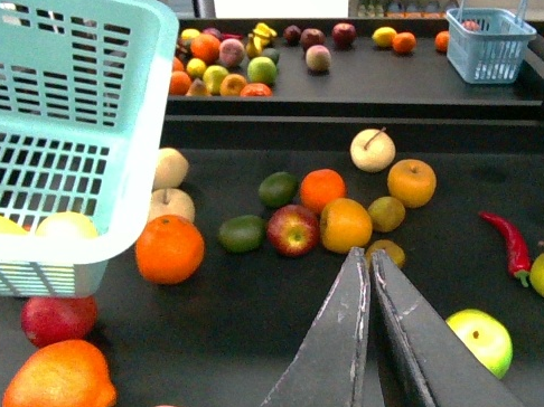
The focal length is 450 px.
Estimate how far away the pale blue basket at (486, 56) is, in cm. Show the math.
Real size ≈ 25.8 cm
Edge pixels: (451, 36), (537, 34)
Size in pixels = √((537 - 451)² + (36 - 34)²) = 86 px
Distance from the camera = focal length · real size / size in pixels = 450 · 25.8 / 86 = 135.0 cm
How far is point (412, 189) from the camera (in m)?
0.77
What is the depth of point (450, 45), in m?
1.50
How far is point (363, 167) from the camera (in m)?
0.88
